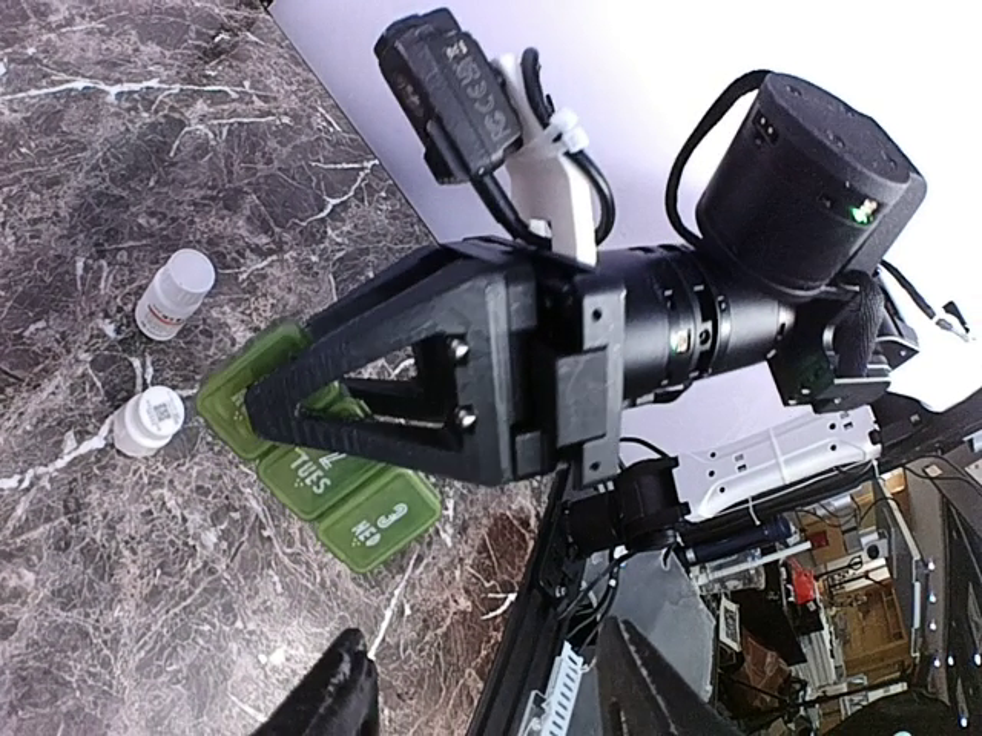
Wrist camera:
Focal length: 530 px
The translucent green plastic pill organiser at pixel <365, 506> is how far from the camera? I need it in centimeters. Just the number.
17.0
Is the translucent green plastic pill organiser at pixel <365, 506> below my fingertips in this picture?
no
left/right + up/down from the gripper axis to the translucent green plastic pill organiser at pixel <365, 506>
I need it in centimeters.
left by 4.0, down by 2.4
